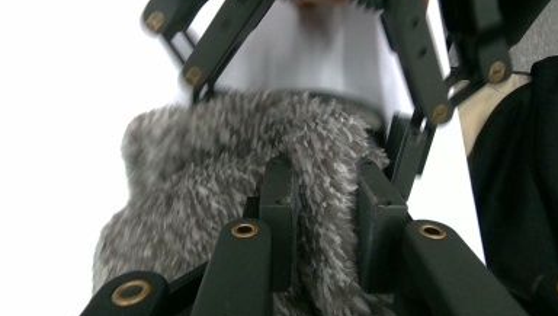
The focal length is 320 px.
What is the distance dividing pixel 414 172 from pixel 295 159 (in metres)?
0.060

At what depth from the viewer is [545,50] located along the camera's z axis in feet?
3.127

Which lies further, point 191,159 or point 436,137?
point 436,137

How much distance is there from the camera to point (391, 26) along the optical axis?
0.105 m

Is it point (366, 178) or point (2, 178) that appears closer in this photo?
point (366, 178)

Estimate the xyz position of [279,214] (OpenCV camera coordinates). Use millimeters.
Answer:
(0, 13, 73)

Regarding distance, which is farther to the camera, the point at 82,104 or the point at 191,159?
the point at 82,104

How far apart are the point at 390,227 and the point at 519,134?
0.244m

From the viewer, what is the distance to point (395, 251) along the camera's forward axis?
0.241 ft

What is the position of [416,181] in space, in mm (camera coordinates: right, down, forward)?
(68, 12, 153)

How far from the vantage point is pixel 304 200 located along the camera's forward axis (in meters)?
0.085

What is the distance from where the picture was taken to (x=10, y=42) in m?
0.181

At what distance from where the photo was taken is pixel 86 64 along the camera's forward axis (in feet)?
0.579

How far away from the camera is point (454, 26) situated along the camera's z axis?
0.374 feet

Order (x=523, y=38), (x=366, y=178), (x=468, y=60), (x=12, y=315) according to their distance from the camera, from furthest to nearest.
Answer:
(x=523, y=38), (x=12, y=315), (x=468, y=60), (x=366, y=178)

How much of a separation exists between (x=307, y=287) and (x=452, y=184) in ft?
0.356

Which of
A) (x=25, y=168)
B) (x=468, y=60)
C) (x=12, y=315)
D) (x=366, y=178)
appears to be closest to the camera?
(x=366, y=178)

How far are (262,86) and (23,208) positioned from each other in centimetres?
12.9

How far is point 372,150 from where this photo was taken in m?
0.095

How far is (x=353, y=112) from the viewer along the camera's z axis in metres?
0.094

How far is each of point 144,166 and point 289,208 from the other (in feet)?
0.189

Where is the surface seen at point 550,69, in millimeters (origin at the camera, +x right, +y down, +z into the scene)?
(256, -84, 286)

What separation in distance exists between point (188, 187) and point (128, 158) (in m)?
0.029
